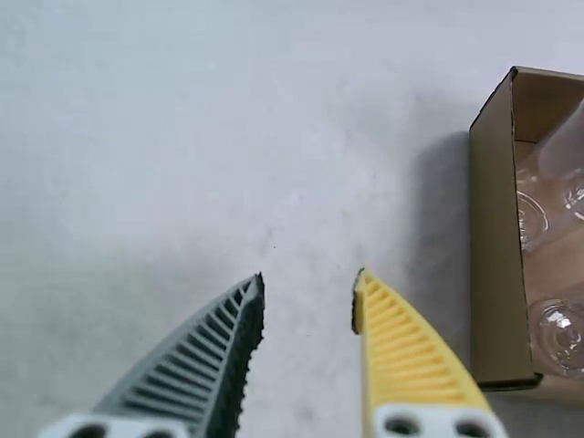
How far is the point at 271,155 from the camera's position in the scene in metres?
0.246

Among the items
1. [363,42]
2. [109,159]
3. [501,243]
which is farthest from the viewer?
[363,42]

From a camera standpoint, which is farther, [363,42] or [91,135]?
[363,42]

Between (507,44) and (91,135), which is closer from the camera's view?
(91,135)

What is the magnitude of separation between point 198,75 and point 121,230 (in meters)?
0.117

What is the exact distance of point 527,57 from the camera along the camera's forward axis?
0.298 meters

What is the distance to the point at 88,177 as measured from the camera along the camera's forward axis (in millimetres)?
232

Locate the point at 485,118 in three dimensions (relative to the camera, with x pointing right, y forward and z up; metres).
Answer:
(0.110, 0.235, 0.058)

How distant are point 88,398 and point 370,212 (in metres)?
0.165

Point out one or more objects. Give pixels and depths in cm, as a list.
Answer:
- box (493, 237): 19.7 cm

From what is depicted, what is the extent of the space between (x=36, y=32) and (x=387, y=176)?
25.3 cm

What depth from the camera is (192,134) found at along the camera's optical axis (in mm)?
249

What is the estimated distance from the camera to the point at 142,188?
231 mm

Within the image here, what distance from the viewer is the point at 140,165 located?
0.779 feet

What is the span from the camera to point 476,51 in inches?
11.74

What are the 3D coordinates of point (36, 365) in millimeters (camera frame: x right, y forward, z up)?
(-117, 187, -66)

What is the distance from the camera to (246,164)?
0.242 metres

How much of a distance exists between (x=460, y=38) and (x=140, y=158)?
24.2 cm
